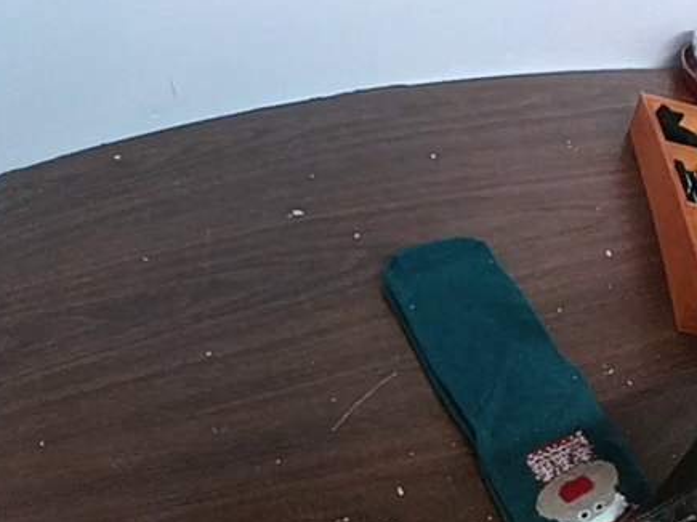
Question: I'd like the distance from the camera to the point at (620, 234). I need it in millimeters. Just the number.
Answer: 410

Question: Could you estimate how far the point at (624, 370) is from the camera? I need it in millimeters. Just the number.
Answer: 321

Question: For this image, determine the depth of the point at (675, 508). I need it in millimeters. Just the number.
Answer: 154

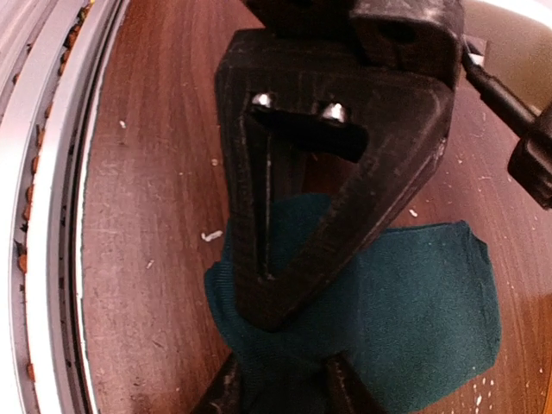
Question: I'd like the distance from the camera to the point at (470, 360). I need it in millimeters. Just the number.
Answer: 114

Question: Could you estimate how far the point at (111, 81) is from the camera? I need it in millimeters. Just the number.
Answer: 120

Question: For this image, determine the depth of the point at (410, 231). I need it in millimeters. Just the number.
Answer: 134

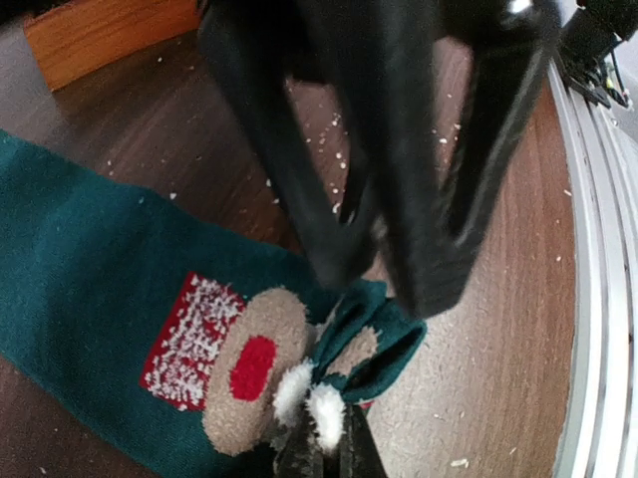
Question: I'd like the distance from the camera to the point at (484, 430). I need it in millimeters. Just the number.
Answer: 108

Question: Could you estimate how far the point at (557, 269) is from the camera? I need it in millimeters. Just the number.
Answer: 149

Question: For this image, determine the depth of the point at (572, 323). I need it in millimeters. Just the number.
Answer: 136

